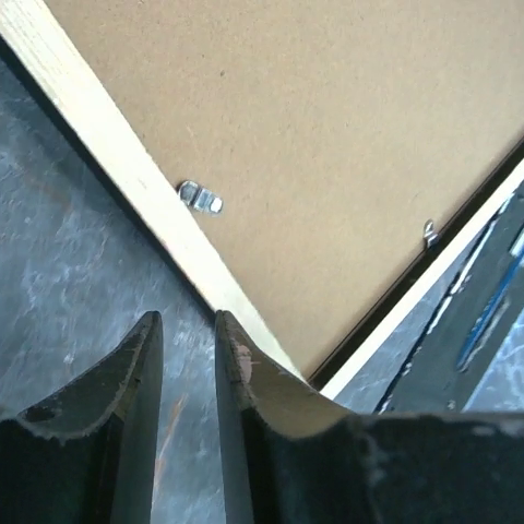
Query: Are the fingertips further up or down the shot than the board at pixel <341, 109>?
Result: Down.
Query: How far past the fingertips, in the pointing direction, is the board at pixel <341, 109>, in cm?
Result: 10.0 cm.
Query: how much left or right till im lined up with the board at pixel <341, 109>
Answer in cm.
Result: 6.7 cm to the right.
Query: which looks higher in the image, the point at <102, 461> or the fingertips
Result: The fingertips.
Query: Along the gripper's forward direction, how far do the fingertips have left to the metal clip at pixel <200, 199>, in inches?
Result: 2.0 in.
